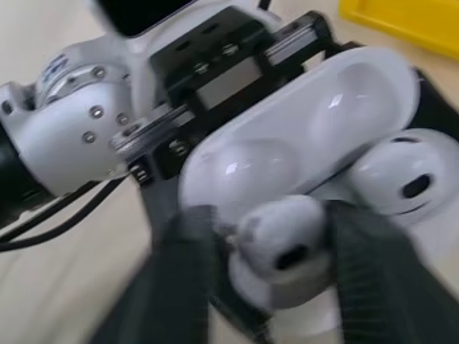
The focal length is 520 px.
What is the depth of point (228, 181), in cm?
10.8
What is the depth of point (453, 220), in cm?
11.8
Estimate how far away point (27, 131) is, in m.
0.225
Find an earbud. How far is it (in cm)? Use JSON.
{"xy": [281, 262], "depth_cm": 10.2}
